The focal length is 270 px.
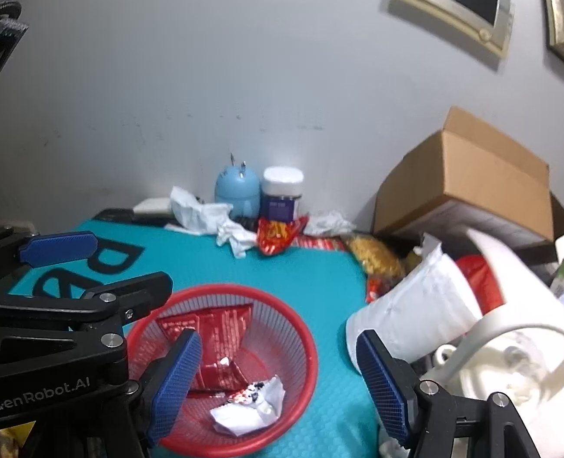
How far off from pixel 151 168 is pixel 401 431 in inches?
22.85

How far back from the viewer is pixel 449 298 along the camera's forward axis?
0.184 meters

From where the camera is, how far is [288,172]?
467 mm

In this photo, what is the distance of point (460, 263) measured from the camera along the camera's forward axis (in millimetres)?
288

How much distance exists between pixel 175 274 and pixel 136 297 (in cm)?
28.4

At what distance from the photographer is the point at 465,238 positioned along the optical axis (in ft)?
1.009

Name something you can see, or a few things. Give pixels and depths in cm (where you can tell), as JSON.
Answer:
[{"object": "red mesh basket", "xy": [302, 378]}, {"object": "white kettle", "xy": [515, 356]}, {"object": "white snack packet", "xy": [248, 413], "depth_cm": 17.1}, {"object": "red snack bag", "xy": [220, 334], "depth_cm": 22.9}]

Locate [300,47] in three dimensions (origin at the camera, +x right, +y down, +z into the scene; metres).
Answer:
(0.031, -0.306, 0.372)

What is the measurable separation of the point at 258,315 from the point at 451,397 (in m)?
0.236

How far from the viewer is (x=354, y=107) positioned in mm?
415

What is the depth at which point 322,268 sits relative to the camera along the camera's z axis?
15.34 inches

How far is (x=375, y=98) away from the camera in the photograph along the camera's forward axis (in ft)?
1.316

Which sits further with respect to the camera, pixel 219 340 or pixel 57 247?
pixel 219 340

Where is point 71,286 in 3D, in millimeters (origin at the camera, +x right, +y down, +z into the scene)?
(-336, 80, 321)

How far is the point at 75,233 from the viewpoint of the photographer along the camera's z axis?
13.6 centimetres

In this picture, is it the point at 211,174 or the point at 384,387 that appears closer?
the point at 384,387

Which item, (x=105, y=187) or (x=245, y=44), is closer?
(x=245, y=44)

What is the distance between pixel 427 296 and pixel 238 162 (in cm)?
39.7
